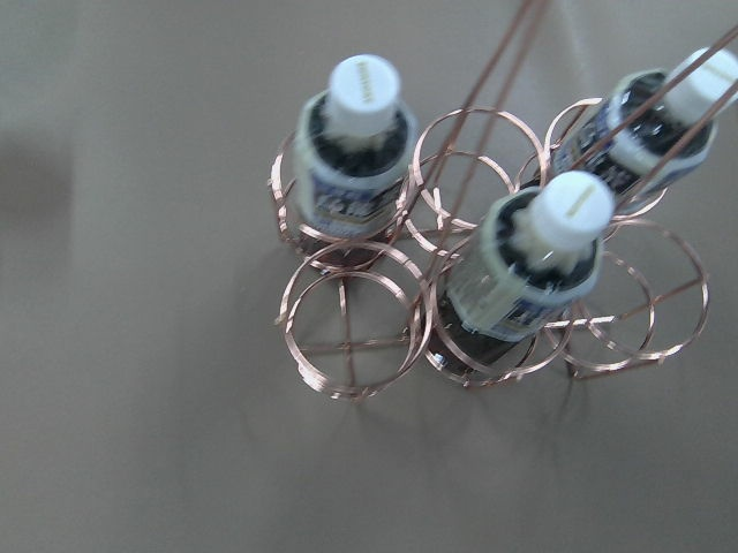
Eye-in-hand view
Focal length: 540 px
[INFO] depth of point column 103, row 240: 0.423 m
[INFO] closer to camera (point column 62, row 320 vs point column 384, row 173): point column 384, row 173
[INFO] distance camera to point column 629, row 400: 0.422 m
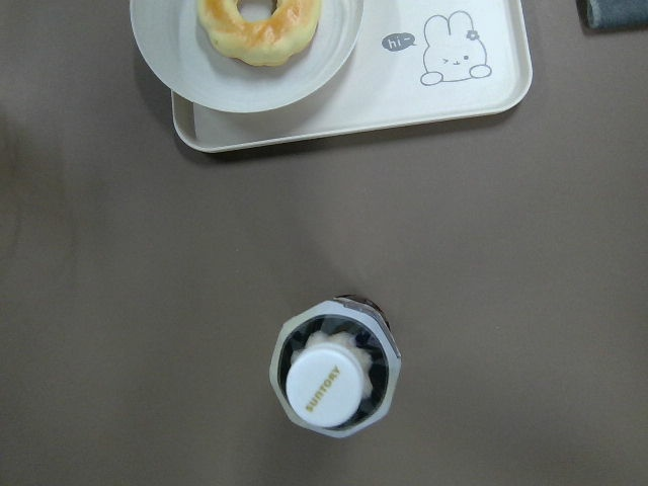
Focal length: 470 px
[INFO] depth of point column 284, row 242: 0.402 m
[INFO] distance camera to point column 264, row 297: 0.399 m
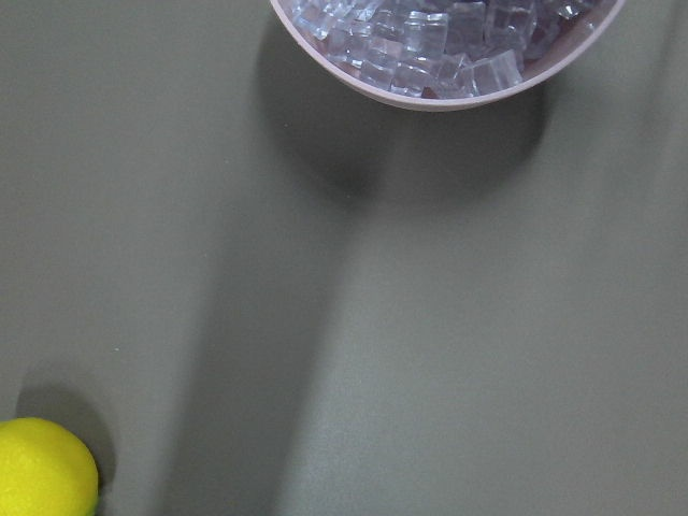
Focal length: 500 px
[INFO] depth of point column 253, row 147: 0.353 m
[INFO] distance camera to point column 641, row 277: 0.338 m
